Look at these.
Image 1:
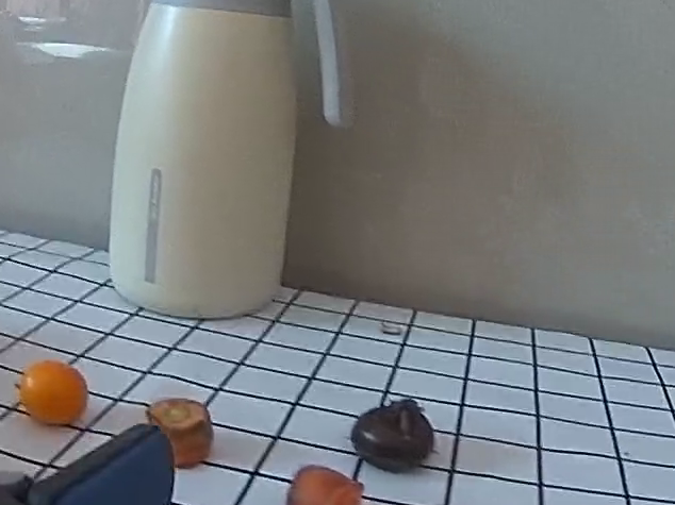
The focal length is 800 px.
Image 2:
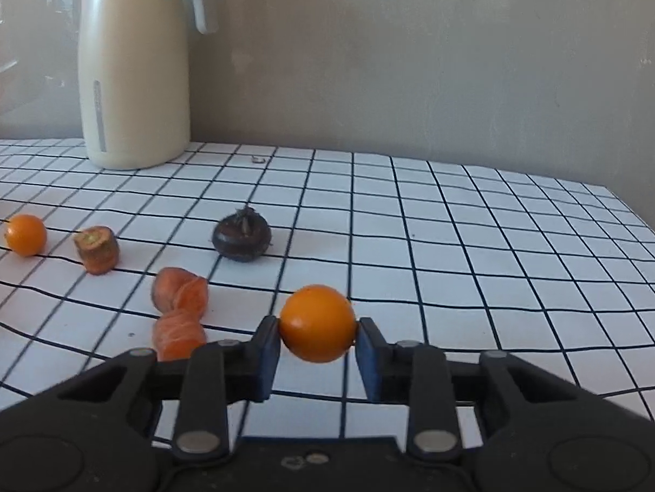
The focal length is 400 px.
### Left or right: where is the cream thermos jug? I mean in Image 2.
left

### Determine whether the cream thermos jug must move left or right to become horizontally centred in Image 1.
right

